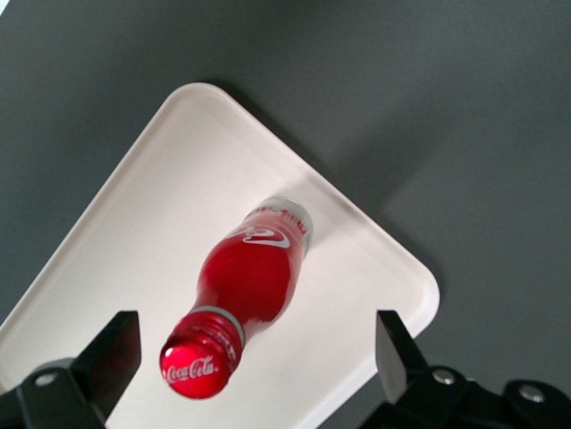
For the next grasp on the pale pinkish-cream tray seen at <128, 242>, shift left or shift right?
Left

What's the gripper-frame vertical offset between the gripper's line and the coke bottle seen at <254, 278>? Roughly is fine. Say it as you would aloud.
Two millimetres up

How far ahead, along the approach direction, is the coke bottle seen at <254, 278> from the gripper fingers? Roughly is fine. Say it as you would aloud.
Thirty-six millimetres

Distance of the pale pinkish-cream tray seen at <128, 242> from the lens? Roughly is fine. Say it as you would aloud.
Three hundred thirty-six millimetres

